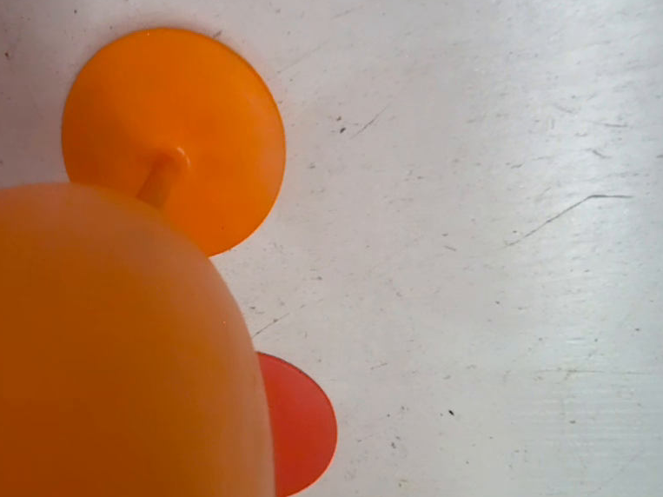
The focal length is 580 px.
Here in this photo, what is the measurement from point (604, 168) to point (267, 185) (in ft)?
0.335

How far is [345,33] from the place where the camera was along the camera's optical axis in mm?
183

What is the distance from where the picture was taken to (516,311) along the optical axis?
0.722 feet

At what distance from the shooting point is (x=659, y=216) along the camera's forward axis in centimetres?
20.8

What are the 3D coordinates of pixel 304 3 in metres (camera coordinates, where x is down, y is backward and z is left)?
(-0.067, -0.180, 0.010)

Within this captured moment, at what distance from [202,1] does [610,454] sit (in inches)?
8.41

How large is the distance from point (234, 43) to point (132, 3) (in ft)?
0.110

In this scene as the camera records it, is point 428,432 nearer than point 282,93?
No

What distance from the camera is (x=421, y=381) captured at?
0.232m

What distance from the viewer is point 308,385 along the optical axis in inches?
9.13

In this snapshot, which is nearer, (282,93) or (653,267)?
(282,93)

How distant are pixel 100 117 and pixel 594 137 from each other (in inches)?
6.04

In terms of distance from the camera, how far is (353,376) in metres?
0.231

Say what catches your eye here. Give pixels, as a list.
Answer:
- red glass (303, 426)

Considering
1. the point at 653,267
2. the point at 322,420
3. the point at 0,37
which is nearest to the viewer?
the point at 0,37

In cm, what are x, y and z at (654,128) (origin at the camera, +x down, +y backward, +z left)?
(-3.1, -19.8, -9.0)

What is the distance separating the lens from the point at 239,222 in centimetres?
20.1

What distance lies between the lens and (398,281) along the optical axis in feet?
0.706
